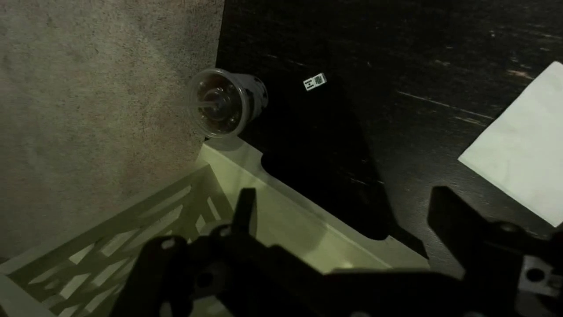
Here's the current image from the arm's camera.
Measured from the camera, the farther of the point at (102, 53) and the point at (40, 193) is the point at (40, 193).
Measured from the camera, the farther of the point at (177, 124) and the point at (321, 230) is the point at (177, 124).
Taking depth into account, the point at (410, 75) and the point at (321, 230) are 265 mm apart.
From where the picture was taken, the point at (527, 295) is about 507 mm away.
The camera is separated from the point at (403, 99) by 481 mm.
